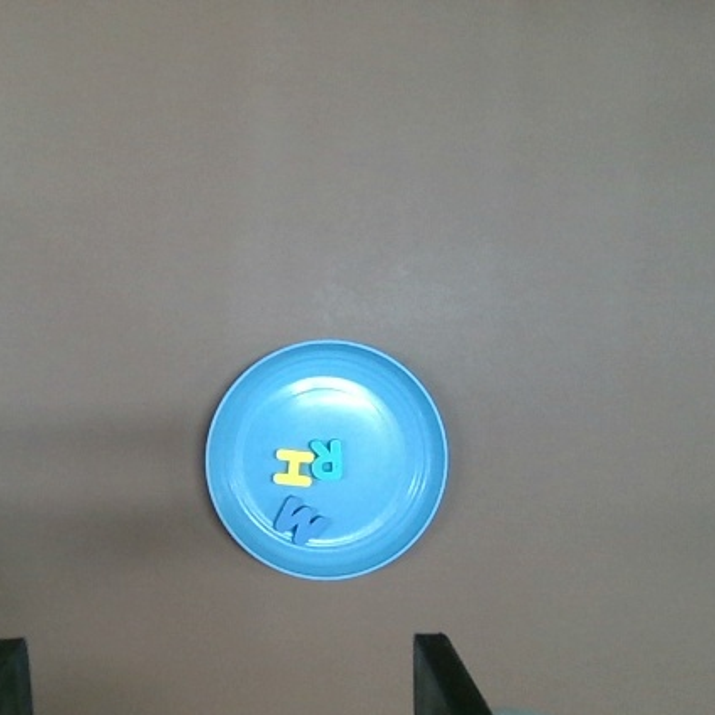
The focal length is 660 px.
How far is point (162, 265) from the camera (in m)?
0.547
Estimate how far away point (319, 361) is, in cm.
54.2
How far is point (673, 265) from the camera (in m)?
0.547
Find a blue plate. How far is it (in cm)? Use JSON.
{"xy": [327, 439], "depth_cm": 55.0}
